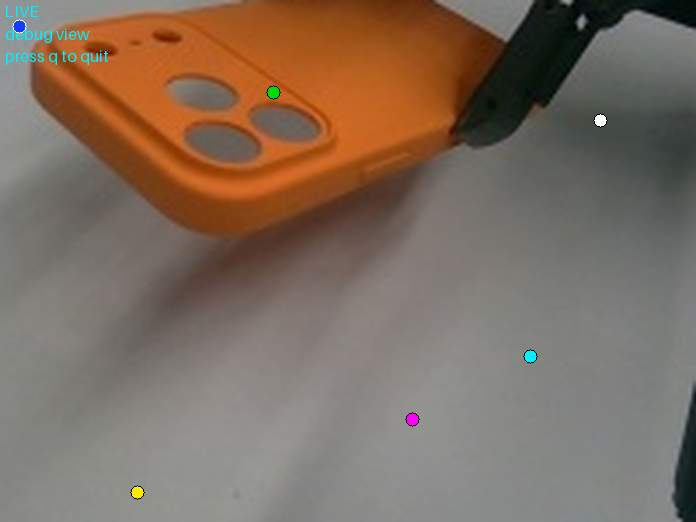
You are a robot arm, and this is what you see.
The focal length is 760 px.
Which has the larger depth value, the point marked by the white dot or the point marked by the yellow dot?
the point marked by the white dot
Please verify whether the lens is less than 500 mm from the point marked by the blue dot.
yes
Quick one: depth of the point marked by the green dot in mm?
183 mm
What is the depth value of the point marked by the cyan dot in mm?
249 mm
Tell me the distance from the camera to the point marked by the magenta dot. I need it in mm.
218 mm
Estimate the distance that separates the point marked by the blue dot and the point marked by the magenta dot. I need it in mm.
232 mm
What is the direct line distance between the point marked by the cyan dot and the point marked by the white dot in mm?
165 mm
